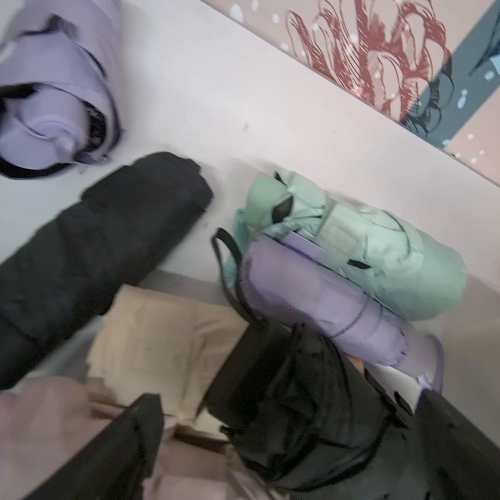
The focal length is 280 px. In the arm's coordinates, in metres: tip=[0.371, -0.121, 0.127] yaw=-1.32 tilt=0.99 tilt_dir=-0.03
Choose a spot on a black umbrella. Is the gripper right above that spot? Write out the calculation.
Black umbrella: pixel (298, 428)
Going straight down, the gripper lands at: (257, 401)
Gap right in the picture ≈ 0.019 m
Gap up in the picture ≈ -0.011 m
Picture right, in the arm's axes = (cos(yaw), sin(yaw)) = (cos(-1.32), sin(-1.32)) = (0.248, -0.969)
Picture up, in the arm's axes = (-sin(yaw), cos(yaw)) = (0.969, 0.248)
Move = gap right · picture right + gap up · picture up = 0.019 · (0.248, -0.969) + (-0.011) · (0.969, 0.248) = (-0.006, -0.021) m
Goal = tip + move = (0.371, -0.121) + (-0.006, -0.021) = (0.365, -0.142) m
Length of the move = √((-0.006)² + (-0.021)²) = 0.022 m
Lined up (within 0.02 m)? 0.022 ≥ 0.02, so no
